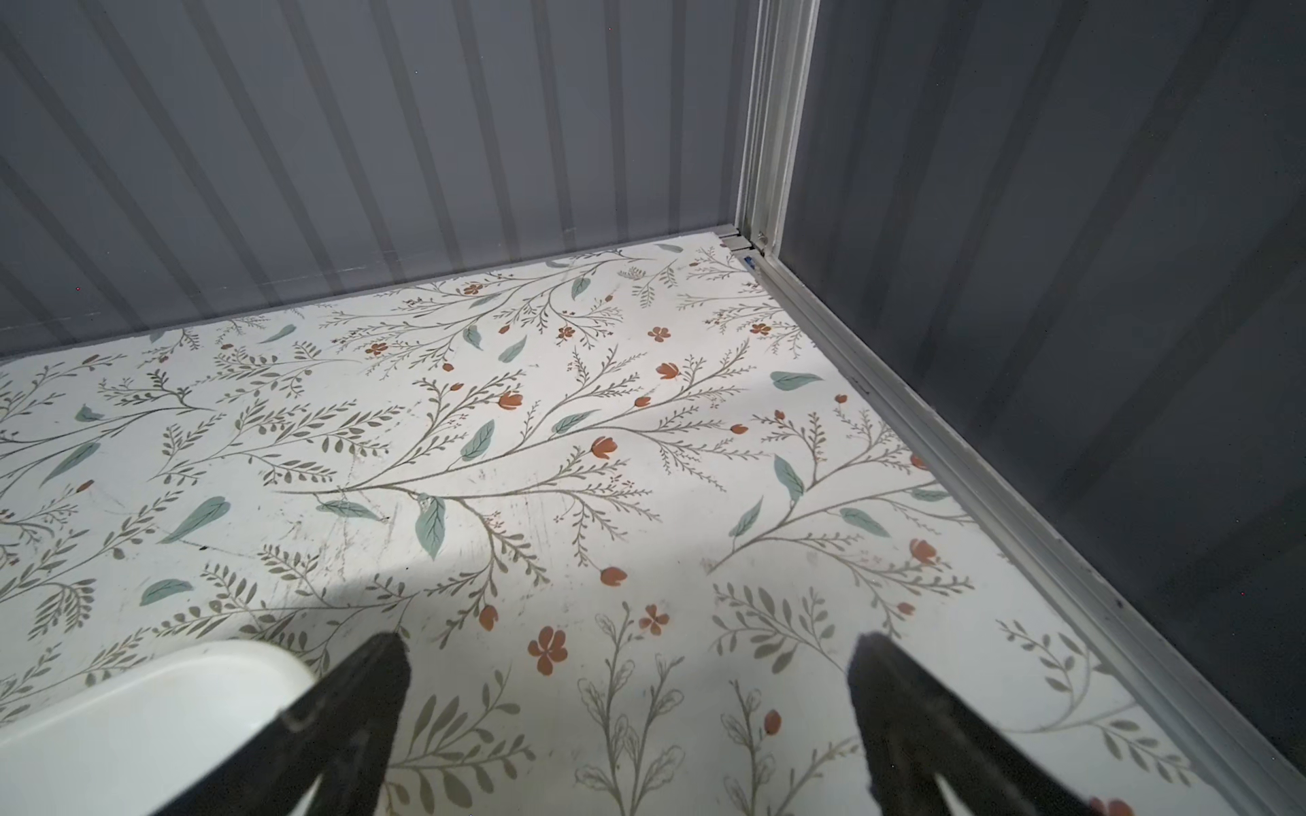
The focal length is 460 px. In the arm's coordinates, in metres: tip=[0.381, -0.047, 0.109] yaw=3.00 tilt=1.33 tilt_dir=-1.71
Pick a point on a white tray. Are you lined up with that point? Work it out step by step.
White tray: pixel (141, 706)
Spot straight below the gripper: (634, 785)
Gap right in the picture: about -0.143 m
Gap up in the picture: about 0.009 m
Picture right, in the arm's axes = (cos(yaw), sin(yaw)) = (cos(3.00), sin(3.00)) = (-0.990, 0.141)
Picture up, in the arm's axes = (-sin(yaw), cos(yaw)) = (-0.141, -0.990)
Move = gap right * picture right + gap up * picture up = -0.143 * (-0.990, 0.141) + 0.009 * (-0.141, -0.990) = (0.140, -0.029) m
Target = tip + move = (0.381, -0.047) + (0.140, -0.029) = (0.521, -0.076) m
Distance to move = sqrt(0.140^2 + (-0.029)^2) = 0.143 m
Lined up (within 0.02 m)? 0.143 >= 0.02, so no
